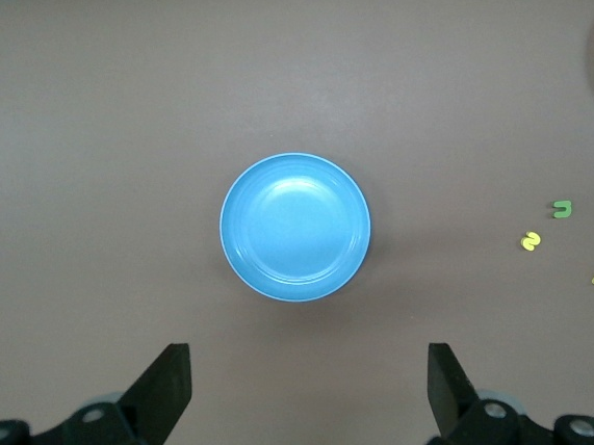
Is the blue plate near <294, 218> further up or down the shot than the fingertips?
The blue plate near <294, 218> is further up in the shot.
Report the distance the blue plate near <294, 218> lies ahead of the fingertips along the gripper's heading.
Around 15.1 in to go.
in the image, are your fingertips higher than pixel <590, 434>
Yes.
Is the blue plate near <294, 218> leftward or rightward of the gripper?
Left, judging by the image.
